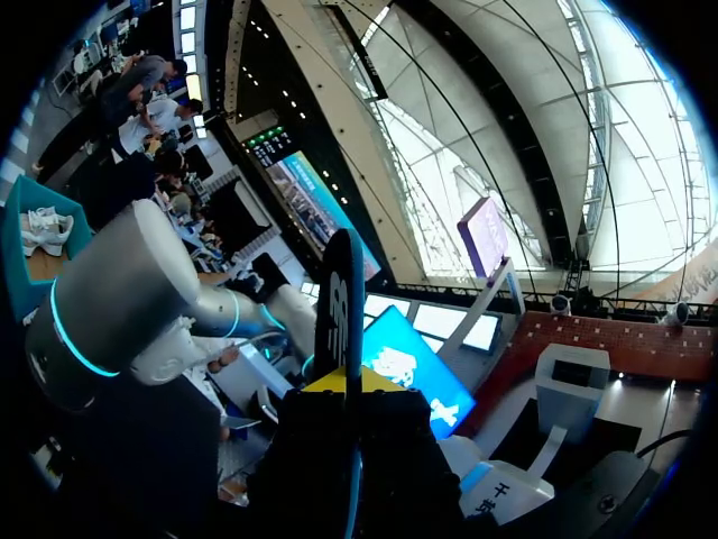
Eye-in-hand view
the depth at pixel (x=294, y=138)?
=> 578.2 centimetres
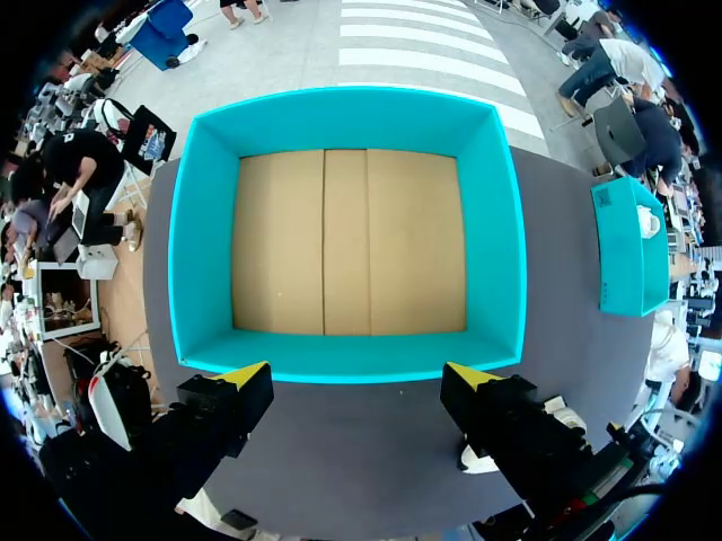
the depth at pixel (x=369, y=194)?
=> 33.2 centimetres
